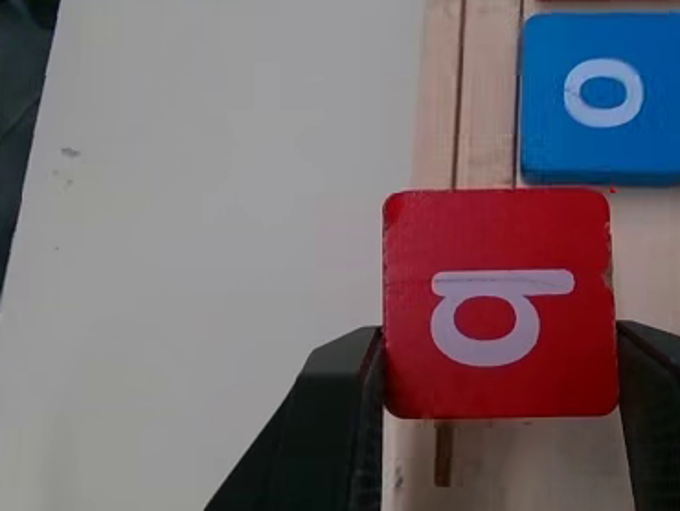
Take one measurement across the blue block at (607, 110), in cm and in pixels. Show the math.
Real span ≈ 3.5 cm
Opposite edges: (607, 13), (607, 182)
Apparent span = 182 - 13 = 169 px
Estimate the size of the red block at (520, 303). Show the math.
Real span ≈ 3.1 cm
Opposite edges: (384, 306), (612, 301)
Apparent span = √((612 - 384)² + (306 - 301)²) = 228 px
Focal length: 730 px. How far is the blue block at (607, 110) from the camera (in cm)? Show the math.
Distance = focal length × real span / apparent span = 730 × 3.5 / 169 = 15.1 cm
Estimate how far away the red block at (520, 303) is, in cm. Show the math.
Distance = focal length × real span / apparent span = 730 × 3.1 / 228 = 9.9 cm
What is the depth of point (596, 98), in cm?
14.4
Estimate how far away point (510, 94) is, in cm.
15.3
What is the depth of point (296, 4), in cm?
16.7
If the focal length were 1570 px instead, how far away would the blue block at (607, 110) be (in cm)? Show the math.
Distance = focal length × real span / apparent span = 1570 × 3.5 / 169 = 32.5 cm
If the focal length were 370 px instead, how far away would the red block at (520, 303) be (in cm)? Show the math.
Distance = focal length × real span / apparent span = 370 × 3.1 / 228 = 5.0 cm
